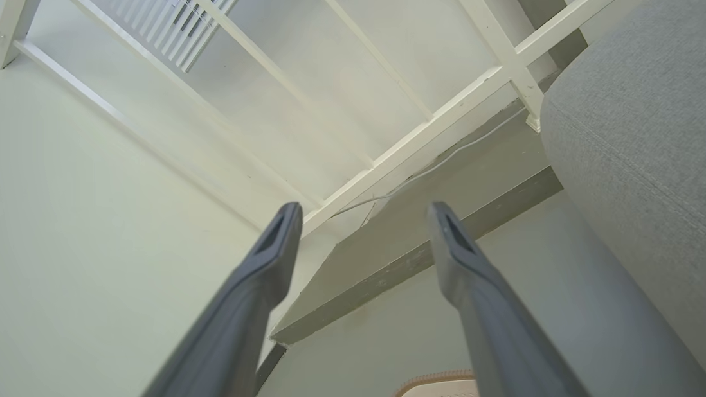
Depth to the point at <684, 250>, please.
Looks like 19.8 centimeters.
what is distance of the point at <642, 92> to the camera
Estimated at 25.5 centimeters.
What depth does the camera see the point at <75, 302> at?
About 78.0 centimeters from the camera.
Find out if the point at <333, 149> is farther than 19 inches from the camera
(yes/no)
Yes
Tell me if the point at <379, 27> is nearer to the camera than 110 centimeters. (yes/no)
Yes
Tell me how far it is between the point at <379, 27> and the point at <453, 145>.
roughly 40.5 centimeters
